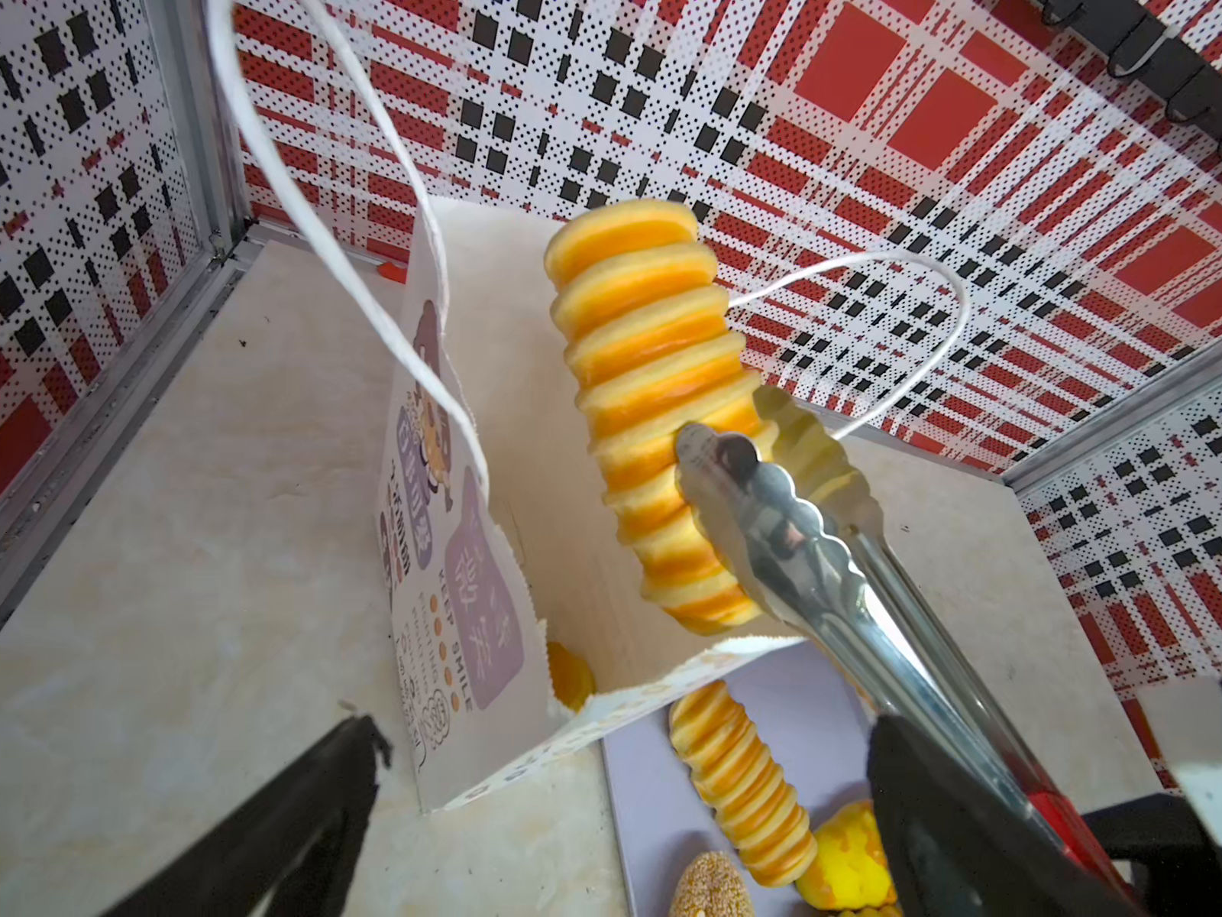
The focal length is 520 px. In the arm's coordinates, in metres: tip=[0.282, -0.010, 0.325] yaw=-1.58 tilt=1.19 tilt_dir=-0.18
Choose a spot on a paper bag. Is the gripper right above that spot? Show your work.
Paper bag: at (507, 578)
Where the gripper would land: (424, 864)
Gap right in the picture ≈ -0.015 m (measured in the arm's xy plane; from this camera angle, the point appears right of the landing spot)
Gap up in the picture ≈ 0.053 m
Picture right, in the arm's axes = (cos(yaw), sin(yaw)) = (cos(-1.58), sin(-1.58)) = (-0.009, -1.000)
Picture up, in the arm's axes = (-sin(yaw), cos(yaw)) = (1.000, -0.009)
Move = gap right · picture right + gap up · picture up = -0.015 · (-0.009, -1.000) + 0.053 · (1.000, -0.009) = (0.053, 0.015) m
Target = tip + move = (0.282, -0.010) + (0.053, 0.015) = (0.335, 0.005) m
Distance to move = √(0.053² + 0.015²) = 0.055 m
Lined up (within 0.02 m)? 0.055 ≥ 0.02, so no
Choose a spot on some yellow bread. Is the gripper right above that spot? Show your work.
Yellow bread: at (741, 785)
Where the gripper would land: (424, 864)
Gap right in the picture ≈ 0.211 m
Gap up in the picture ≈ 0.044 m
Picture right, in the arm's axes = (cos(yaw), sin(yaw)) = (cos(-1.58), sin(-1.58)) = (-0.009, -1.000)
Picture up, in the arm's axes = (-sin(yaw), cos(yaw)) = (1.000, -0.009)
Move = gap right · picture right + gap up · picture up = 0.211 · (-0.009, -1.000) + 0.044 · (1.000, -0.009) = (0.042, -0.211) m
Target = tip + move = (0.282, -0.010) + (0.042, -0.211) = (0.324, -0.221) m
Distance to move = √(0.042² + (-0.211)²) = 0.215 m
Lined up (within 0.02 m)? 0.215 ≥ 0.02, so no
